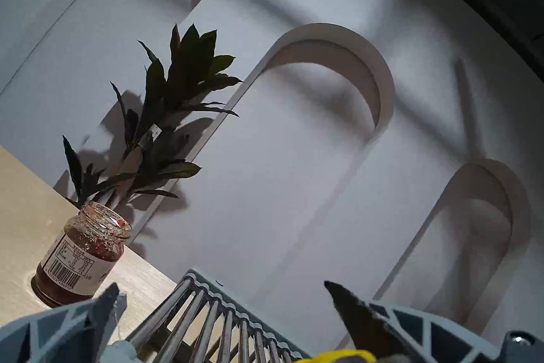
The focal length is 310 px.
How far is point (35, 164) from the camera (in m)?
1.78
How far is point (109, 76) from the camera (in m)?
1.80
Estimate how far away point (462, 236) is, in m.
1.90
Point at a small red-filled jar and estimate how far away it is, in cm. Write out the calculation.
Pixel: (84, 254)
Endpoints: (55, 240), (106, 276)
Apparent size = √((106 − 55)² + (276 − 240)²) = 62 px
Real size ≈ 5.4 cm
Depth = focal length × real size ÷ apparent size = 310 × 5.4 ÷ 62 = 27.0 cm
